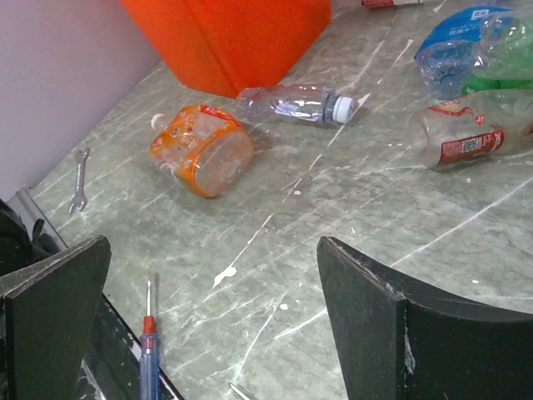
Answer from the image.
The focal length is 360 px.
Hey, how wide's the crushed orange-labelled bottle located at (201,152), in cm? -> 12.0 cm or so.
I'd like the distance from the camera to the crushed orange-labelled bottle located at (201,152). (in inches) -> Estimated at 17.9 in.
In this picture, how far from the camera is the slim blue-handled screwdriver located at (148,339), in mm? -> About 398 mm from the camera.
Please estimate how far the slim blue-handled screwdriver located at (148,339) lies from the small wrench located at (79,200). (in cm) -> Looks like 33.4 cm.
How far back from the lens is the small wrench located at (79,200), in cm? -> 63.8 cm, roughly.
